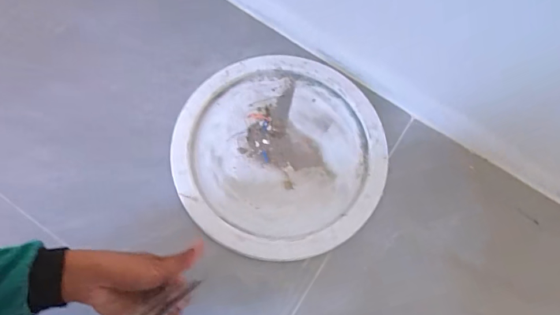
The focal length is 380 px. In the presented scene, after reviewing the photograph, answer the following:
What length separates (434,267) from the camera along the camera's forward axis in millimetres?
507

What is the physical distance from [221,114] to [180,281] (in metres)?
0.245

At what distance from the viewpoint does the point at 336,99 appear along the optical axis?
56.4cm

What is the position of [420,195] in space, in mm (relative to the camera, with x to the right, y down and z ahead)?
(197, 53, 538)

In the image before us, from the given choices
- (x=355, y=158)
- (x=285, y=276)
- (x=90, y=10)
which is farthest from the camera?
(x=90, y=10)

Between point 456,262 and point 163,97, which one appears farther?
point 163,97

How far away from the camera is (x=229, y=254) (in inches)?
19.31

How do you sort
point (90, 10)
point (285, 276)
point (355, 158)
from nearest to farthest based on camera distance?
point (285, 276) < point (355, 158) < point (90, 10)

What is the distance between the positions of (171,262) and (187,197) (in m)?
0.124

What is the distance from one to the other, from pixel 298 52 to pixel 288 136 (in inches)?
5.27

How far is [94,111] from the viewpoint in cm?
56.7

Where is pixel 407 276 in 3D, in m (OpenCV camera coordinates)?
(0.167, 0.156, 0.503)

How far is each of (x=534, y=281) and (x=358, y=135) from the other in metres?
0.293

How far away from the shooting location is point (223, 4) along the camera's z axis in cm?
61.4

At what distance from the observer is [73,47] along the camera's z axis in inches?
23.03

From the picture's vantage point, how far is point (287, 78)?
571 millimetres

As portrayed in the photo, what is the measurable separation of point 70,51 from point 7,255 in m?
0.344

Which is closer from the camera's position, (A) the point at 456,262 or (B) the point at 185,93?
(A) the point at 456,262

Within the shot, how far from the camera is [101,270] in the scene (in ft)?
1.255

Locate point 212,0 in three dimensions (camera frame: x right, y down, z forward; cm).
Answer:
(-10.8, -25.2, 61.6)

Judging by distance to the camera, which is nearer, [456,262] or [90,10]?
[456,262]

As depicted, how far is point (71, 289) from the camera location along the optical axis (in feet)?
1.221

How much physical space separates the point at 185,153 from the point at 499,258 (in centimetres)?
44.5
